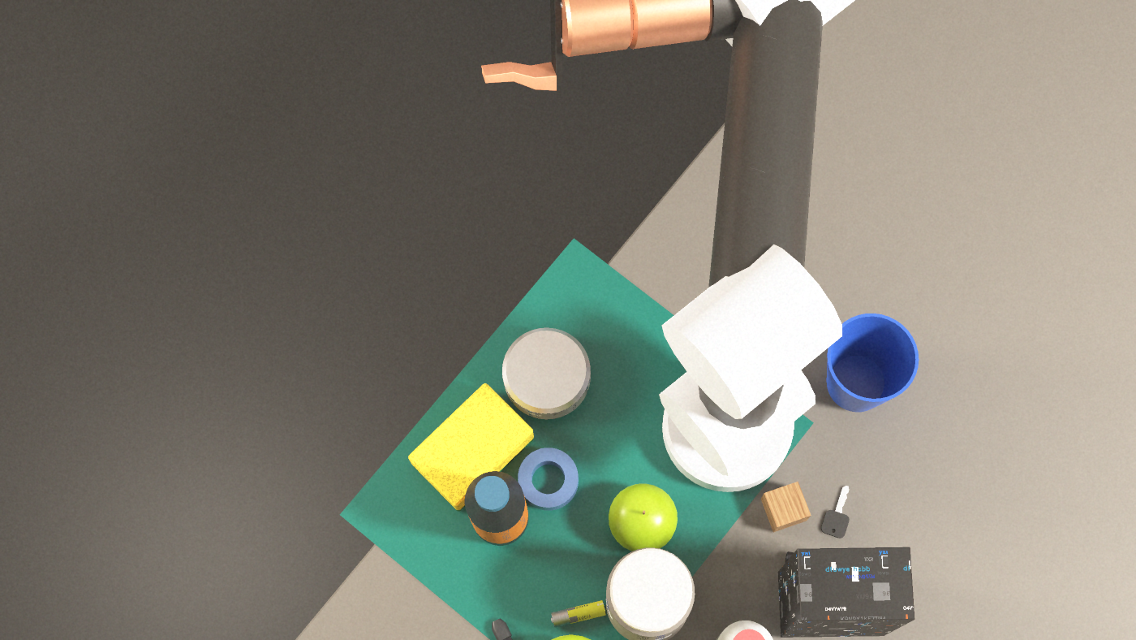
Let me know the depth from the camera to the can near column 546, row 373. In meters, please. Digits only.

1.66

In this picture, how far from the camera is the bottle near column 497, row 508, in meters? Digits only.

1.52

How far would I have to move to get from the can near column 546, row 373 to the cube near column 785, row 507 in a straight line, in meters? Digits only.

0.26

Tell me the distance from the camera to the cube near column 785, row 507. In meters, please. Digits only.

1.63

